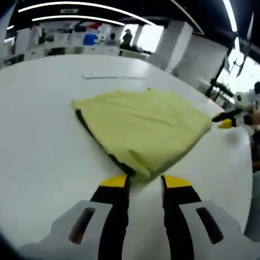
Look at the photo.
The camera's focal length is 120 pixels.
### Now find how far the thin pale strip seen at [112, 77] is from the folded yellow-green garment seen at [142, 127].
29 centimeters

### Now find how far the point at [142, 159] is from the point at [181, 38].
476 centimeters

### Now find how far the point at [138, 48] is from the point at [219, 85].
252 centimeters

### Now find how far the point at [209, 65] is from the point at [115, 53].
372 centimeters

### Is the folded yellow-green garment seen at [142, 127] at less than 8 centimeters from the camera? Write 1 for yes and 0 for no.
0

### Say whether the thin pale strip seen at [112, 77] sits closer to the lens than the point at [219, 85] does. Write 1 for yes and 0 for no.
1

